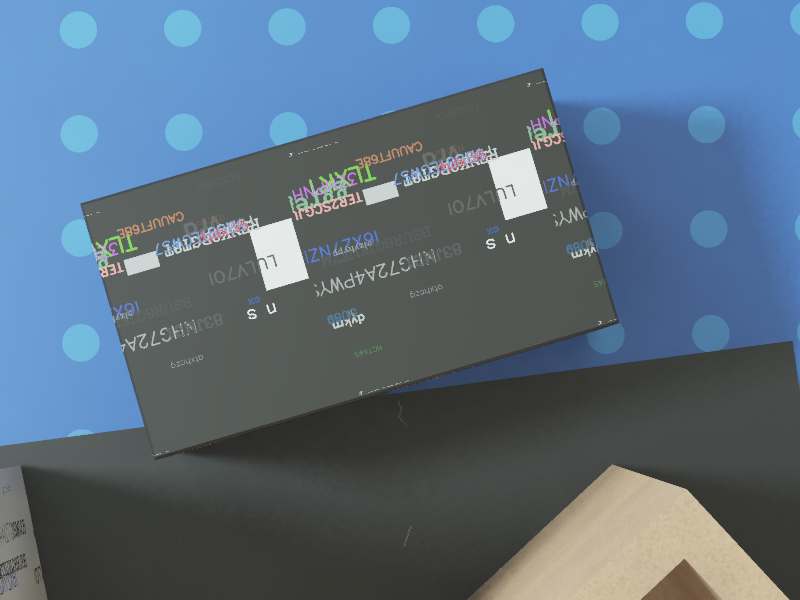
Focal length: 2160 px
Given 0.4m, is pixel (674,150) nearer the camera than that?
=> No.
What's the spatial distance between the box at (349,264) and pixel (674,150)? Answer in a sentence.
=> The straight-line distance between the box at (349,264) and pixel (674,150) is 0.12m.
How far from the camera would you say the box at (349,264) is? Answer in a sentence.
=> The camera sees the box at (349,264) at a depth of 0.59m.
camera to pixel (101,203) distance pls
Answer in a sentence.
=> The estimated depth of pixel (101,203) from the camera is 0.59m.
What's the camera's distance to pixel (430,269)? Answer in a sentence.
=> From the viewpoint of this photo, pixel (430,269) is 0.59m away.
How far off is pixel (492,318) from whoever took this picture? Answer in a sentence.
=> Relative to the camera, pixel (492,318) sits at a depth of 0.59m.
At what distance from the camera does pixel (654,473) appear? Answer in a sentence.
=> The range from the camera to pixel (654,473) is 0.65m.
